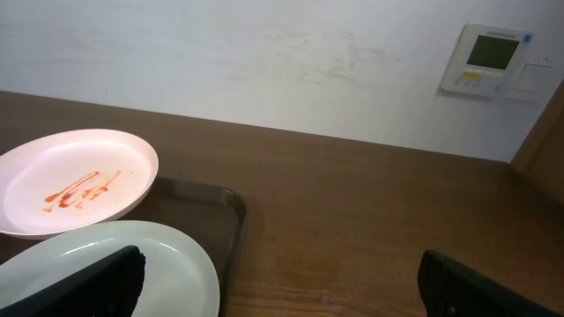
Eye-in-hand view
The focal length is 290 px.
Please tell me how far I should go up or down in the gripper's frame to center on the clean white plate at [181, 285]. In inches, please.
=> down: 5.8
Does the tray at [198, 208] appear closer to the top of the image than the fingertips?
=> yes
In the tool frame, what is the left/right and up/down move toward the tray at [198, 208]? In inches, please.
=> left: 4.1, down: 5.5
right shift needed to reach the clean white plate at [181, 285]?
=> no
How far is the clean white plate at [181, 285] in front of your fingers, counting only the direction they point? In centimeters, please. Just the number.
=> 11.9
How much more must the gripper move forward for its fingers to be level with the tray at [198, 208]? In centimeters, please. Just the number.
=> 23.4
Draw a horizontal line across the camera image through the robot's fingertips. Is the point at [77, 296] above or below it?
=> below
